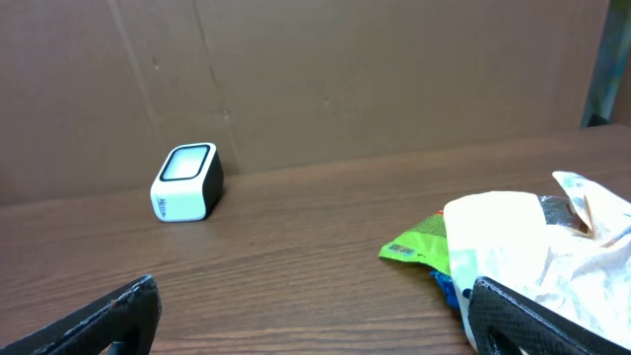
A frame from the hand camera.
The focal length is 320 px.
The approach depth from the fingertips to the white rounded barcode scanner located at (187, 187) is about 36.5 cm.
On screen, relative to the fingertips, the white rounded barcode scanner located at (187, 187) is higher.
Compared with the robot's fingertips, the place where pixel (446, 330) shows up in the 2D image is lower.
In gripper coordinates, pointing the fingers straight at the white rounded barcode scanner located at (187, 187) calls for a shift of 19.4 cm left and 14.8 cm down.
